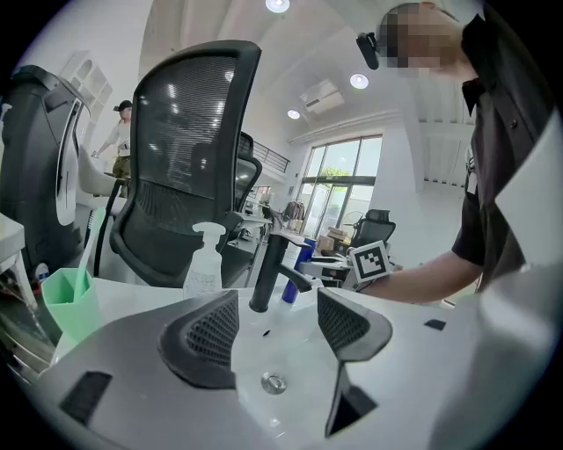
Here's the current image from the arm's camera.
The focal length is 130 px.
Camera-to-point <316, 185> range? 5.41 m, roughly.
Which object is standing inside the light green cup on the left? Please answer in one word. Toothbrush
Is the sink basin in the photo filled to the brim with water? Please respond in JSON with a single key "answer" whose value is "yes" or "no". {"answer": "no"}
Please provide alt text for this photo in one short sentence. A gripper is positioned over a white sink with a black faucet in a bright, high-ceilinged room.
